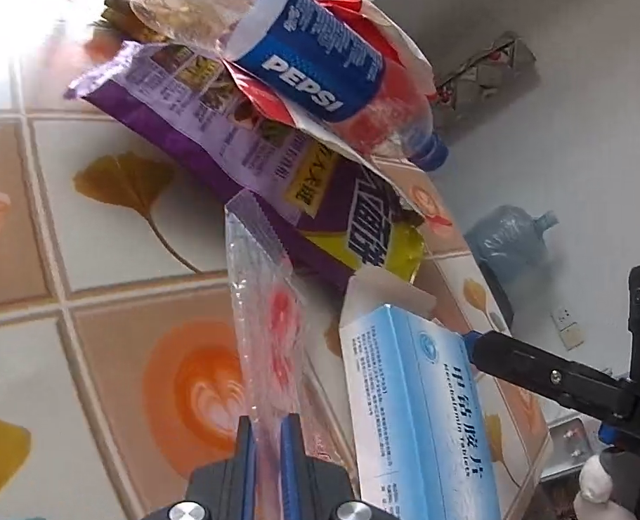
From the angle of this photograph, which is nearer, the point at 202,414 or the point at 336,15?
the point at 202,414

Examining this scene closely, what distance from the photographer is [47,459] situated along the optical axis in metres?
0.099

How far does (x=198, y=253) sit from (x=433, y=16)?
1.576 m

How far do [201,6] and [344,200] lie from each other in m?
0.129

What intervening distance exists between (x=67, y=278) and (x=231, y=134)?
106 mm

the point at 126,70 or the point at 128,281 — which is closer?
the point at 128,281

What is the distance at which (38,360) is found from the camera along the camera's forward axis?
0.115 m

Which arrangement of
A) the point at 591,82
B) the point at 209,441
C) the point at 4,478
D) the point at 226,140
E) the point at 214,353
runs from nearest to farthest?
the point at 4,478 → the point at 209,441 → the point at 214,353 → the point at 226,140 → the point at 591,82

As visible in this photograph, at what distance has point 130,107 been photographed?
17.5cm

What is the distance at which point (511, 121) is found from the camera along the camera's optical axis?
1556 mm

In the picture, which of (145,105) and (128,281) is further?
(145,105)

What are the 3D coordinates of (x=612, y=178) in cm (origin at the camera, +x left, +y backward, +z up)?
(-111.9, -135.3, 35.4)

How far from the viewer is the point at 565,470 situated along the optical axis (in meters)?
1.350

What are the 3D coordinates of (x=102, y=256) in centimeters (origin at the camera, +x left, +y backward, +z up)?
(8.3, -15.1, 0.3)

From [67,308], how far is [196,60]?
0.150 m

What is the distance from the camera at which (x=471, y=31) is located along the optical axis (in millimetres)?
1561

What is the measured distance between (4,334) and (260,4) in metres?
0.182

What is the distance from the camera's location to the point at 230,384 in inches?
6.19

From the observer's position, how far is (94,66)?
0.725ft

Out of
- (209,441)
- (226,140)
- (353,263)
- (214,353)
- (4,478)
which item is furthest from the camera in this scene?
(353,263)

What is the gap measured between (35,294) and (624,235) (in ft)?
5.815

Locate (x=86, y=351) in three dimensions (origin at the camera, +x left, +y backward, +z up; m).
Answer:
(0.078, -0.128, -0.029)

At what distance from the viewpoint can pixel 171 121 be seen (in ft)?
0.605
